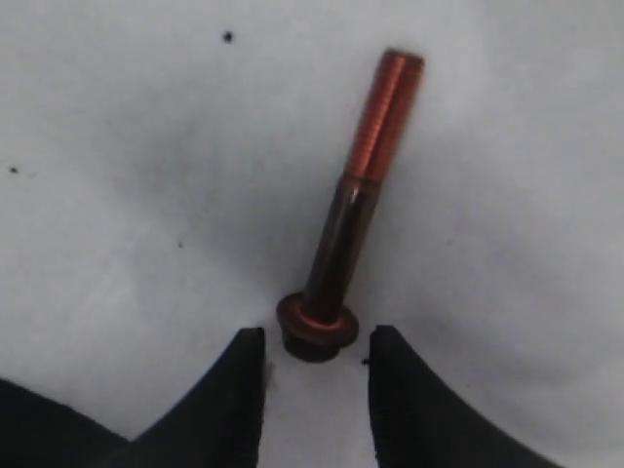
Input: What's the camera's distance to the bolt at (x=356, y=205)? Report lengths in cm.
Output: 11.1 centimetres
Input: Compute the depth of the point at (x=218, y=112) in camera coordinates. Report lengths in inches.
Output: 4.1 inches
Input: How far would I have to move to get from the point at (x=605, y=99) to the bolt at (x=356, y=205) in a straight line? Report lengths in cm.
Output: 6.1 centimetres
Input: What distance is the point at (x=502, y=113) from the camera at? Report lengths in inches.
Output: 4.3 inches
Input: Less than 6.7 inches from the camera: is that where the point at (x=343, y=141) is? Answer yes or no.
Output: Yes
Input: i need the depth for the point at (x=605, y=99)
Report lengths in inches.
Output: 4.3 inches
